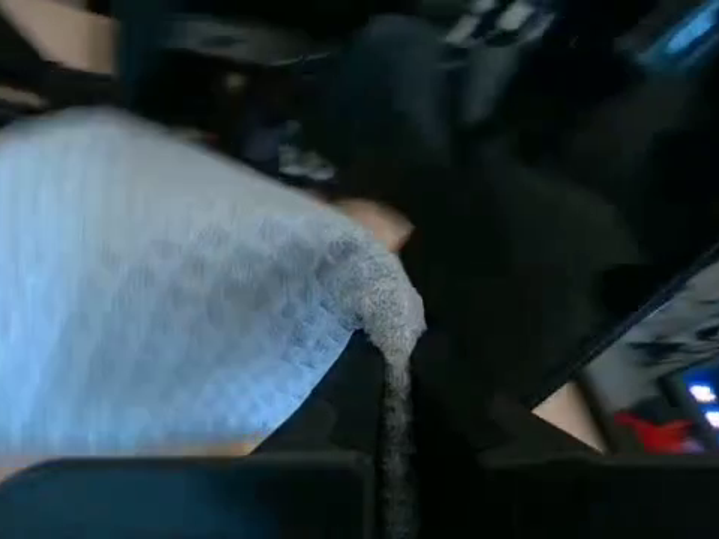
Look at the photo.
**Question:** What's the extra depth of the spot at (78, 318) beyond the spot at (466, 422)? Answer in inches.
**Answer:** 2.5 inches

**Question:** Estimate the distance that separates the spot at (408, 503) and the spot at (483, 422). Answer in inches.
**Answer:** 1.0 inches

**Question:** Which is nearer to the camera, would you say: the spot at (408, 503) or the spot at (551, 407)?
**Answer:** the spot at (408, 503)

**Question:** Give the depth of the spot at (379, 355) relative to the camera. Answer in inches.
**Answer:** 3.6 inches

**Question:** In this picture, how far from the camera is the spot at (126, 472)? Answer in inches.
**Answer:** 1.4 inches

**Question:** Let me know the depth of the spot at (483, 422). Answer in inches.
**Answer:** 2.6 inches

**Question:** I'm wondering how far the spot at (551, 407) is from the spot at (78, 318). Answer in inches.
**Answer:** 19.3 inches

